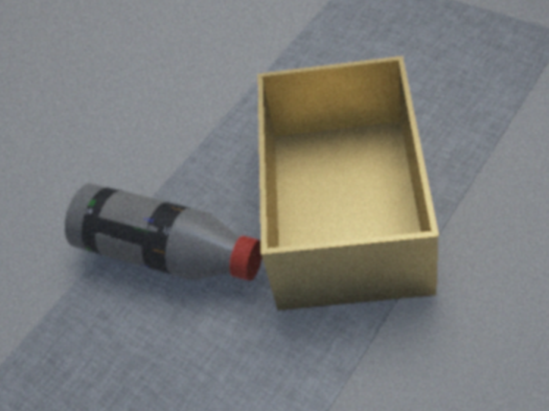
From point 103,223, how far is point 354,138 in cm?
21cm
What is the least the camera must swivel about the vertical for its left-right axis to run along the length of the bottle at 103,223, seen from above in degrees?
22 degrees
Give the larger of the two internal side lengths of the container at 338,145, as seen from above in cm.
16cm
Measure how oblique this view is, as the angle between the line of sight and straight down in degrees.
37 degrees
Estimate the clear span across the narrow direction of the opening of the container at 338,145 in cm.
11cm
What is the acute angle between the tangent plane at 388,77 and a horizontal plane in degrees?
90 degrees
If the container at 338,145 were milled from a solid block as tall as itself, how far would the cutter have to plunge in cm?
7cm
